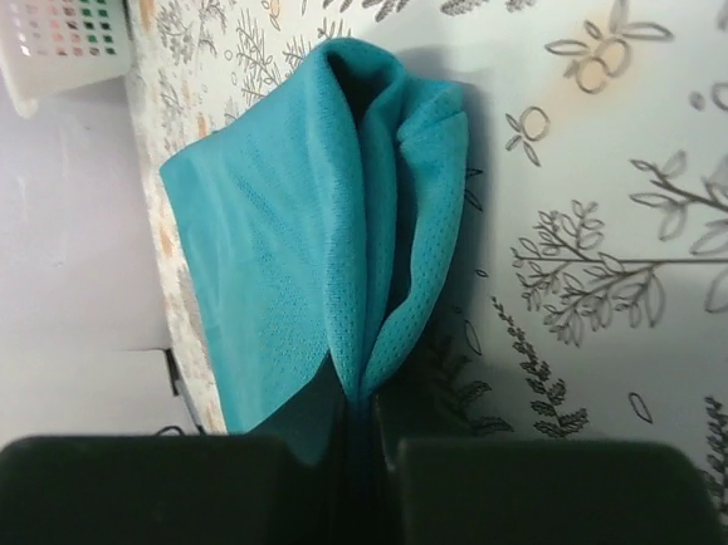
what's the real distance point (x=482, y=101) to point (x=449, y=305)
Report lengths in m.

0.046 metres.

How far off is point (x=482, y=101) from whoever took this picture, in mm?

95 millimetres.

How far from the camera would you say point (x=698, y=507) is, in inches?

1.2 inches.

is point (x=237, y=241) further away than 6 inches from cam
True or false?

True.

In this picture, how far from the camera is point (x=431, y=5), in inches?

4.0 inches.

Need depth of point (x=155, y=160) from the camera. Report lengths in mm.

504 millimetres.

